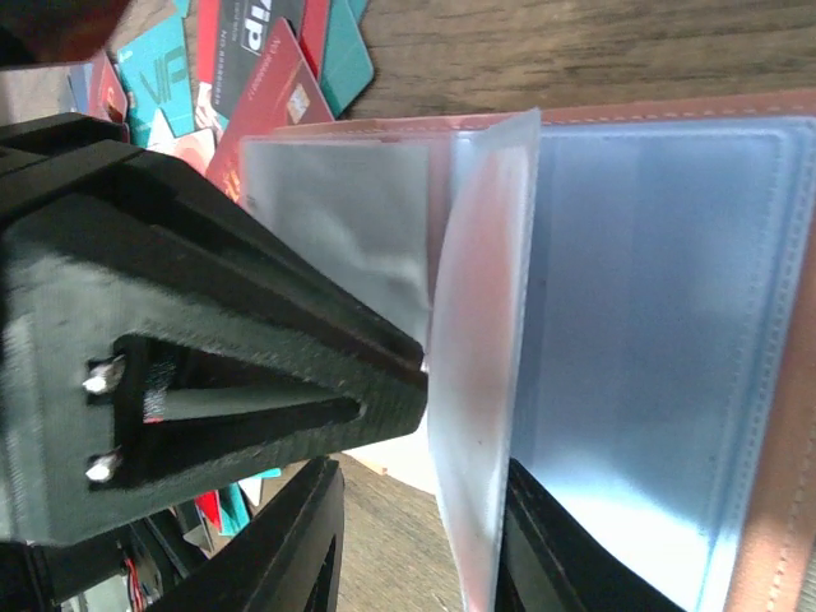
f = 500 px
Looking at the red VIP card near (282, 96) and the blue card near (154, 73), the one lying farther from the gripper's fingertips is the blue card.
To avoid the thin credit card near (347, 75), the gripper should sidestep right.
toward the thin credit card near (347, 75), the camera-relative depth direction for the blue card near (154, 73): closer
